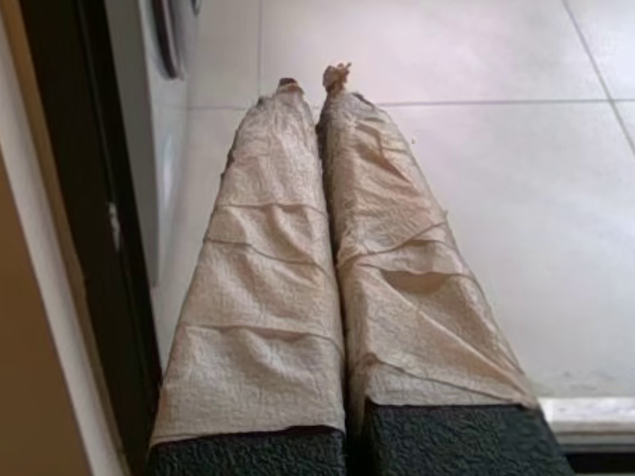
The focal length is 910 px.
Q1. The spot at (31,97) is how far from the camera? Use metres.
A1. 0.609

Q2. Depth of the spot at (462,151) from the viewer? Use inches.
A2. 58.6

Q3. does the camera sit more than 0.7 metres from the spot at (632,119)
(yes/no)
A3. yes

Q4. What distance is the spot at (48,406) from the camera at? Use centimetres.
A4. 72.4

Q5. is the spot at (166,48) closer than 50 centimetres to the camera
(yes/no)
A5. no

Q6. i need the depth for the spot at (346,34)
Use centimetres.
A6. 170.7

